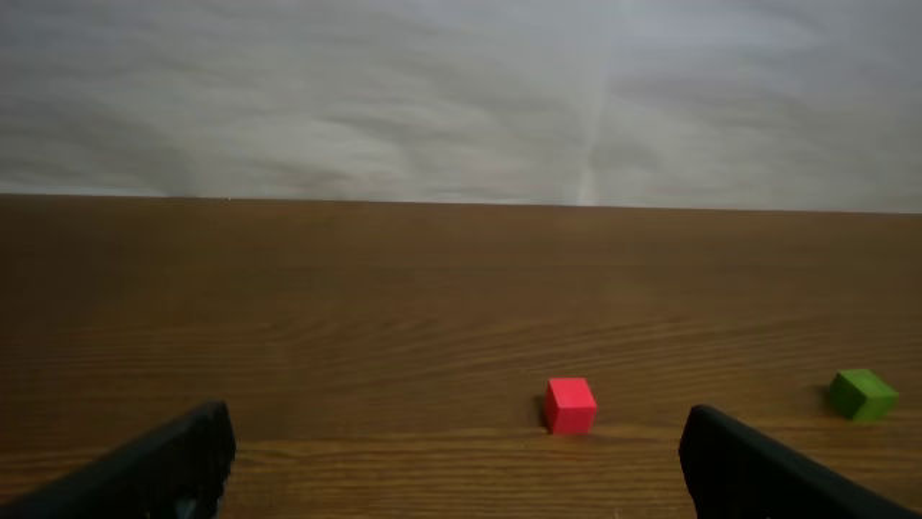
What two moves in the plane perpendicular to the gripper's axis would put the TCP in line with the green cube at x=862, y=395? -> 29.1cm to the right, 16.1cm down
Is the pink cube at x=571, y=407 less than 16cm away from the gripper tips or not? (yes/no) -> no
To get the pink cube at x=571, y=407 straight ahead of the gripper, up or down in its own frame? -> down
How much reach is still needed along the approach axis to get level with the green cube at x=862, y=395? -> 19.3cm
